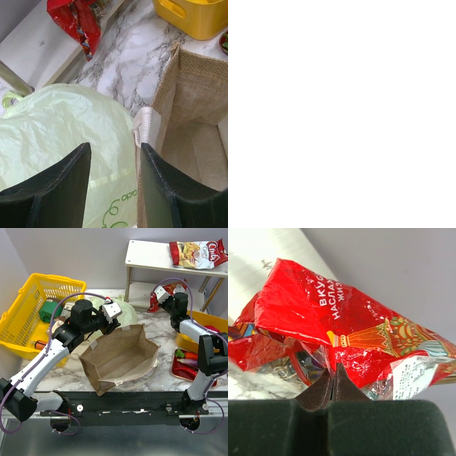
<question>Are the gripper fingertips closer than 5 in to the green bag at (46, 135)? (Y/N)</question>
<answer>N.</answer>
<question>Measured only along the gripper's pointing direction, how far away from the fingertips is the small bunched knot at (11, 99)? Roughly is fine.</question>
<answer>11 in.</answer>
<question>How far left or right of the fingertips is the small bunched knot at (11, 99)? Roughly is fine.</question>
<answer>Left: 9 in.</answer>
